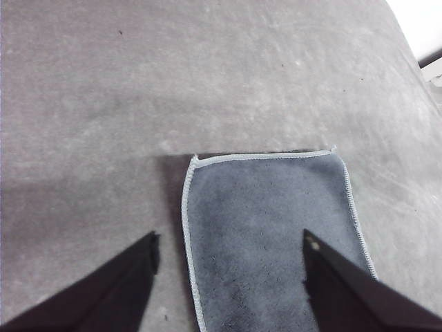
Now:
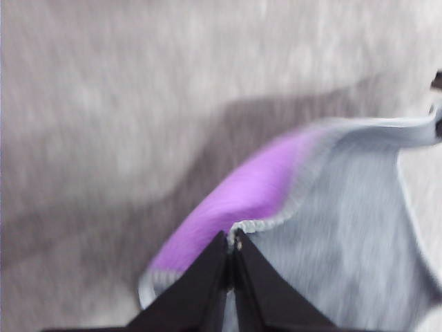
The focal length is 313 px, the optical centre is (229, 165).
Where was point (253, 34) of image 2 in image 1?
[246, 132]
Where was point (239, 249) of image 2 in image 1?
on the gripper
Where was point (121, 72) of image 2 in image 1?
[180, 141]
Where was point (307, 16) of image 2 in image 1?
[279, 127]
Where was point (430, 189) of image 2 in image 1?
[387, 252]
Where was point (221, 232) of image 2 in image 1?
on the gripper
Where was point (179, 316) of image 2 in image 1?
on the gripper
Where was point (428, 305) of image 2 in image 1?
out of view
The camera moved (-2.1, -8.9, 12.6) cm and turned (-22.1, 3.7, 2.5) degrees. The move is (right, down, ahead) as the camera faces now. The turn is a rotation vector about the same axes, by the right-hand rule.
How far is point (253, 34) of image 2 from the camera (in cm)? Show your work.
Same point in image 1: (246, 132)
Lens distortion: small
Without the rotation = (246, 132) rotated by (22.1, -3.7, -2.5) degrees = (222, -2)
Disparity in y = -2 - 34 = -36 px
Pixels from centre = -2 - 165 = -167 px
Depth = (focal length · move down - pixels from centre · move ahead) / disparity = (313 · (-8.9) - (-167) · 12.6) / (-36) = (-2785.7 - (-2104.2)) / (-36) = -681.5 / (-36) = 18.9 cm
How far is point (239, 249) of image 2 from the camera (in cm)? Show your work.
Same point in image 1: it moves with the camera, so can't triangulate
Depth ≈ 10.8 cm
